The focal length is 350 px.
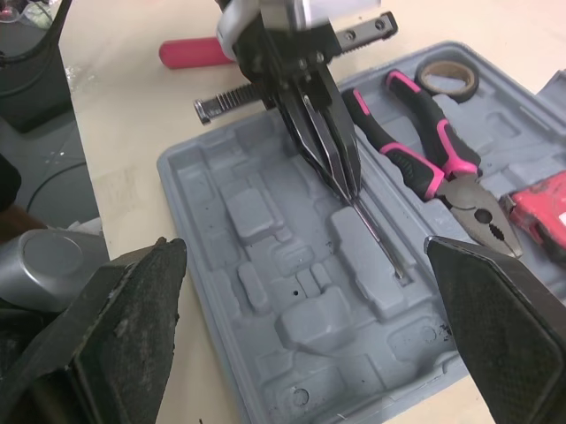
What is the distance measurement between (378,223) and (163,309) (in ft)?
0.491

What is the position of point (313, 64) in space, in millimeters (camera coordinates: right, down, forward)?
(16, -77, 180)

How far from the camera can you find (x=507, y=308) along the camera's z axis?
0.065 m

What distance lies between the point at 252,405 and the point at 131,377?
0.111m

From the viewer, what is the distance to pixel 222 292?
187 mm

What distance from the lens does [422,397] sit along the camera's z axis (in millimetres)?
156

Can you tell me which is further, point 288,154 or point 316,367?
point 288,154

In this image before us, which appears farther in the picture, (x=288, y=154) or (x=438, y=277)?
(x=288, y=154)

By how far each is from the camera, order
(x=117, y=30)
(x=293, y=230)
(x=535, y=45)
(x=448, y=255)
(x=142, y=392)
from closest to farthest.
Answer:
1. (x=142, y=392)
2. (x=448, y=255)
3. (x=293, y=230)
4. (x=535, y=45)
5. (x=117, y=30)

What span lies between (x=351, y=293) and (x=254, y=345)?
57 millimetres

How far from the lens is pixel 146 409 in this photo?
0.219 ft

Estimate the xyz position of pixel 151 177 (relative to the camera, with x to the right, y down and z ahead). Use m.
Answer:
(-0.096, -0.026, 0.255)

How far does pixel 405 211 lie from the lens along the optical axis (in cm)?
20.2

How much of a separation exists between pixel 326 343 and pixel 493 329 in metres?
0.115

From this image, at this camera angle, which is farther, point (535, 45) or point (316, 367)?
point (535, 45)

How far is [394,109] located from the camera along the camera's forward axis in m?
0.260

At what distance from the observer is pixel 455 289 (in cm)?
8.5

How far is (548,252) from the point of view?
0.192 m

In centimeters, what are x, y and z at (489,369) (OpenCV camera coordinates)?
(4.3, 3.3, 7.1)

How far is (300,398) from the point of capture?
0.535 ft

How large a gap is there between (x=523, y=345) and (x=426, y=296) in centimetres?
12.7

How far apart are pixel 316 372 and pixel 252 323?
0.040m

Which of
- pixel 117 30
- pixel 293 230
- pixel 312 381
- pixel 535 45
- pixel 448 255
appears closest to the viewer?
pixel 448 255
